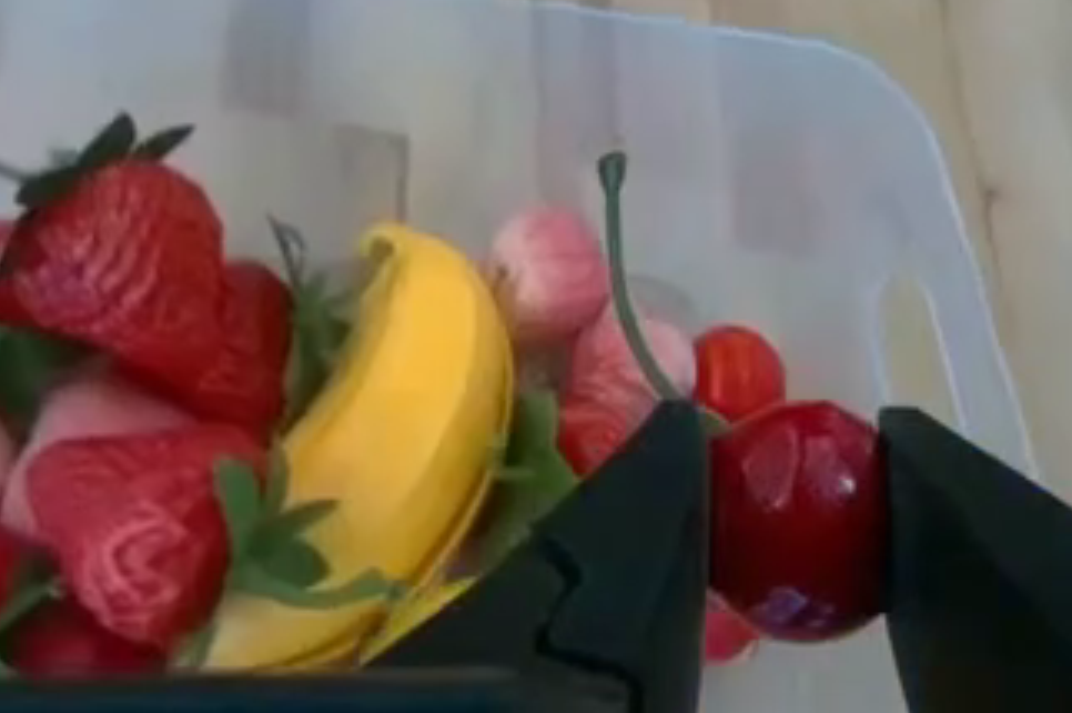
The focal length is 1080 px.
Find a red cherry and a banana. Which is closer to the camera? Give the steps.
Red cherry: pixel (797, 524), depth ≈ 9.8 cm
Banana: pixel (404, 428), depth ≈ 19.2 cm
Depths: 9.8 < 19.2
Closer: red cherry
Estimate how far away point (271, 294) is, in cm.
19.7
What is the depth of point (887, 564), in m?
0.10
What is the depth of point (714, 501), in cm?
10.3
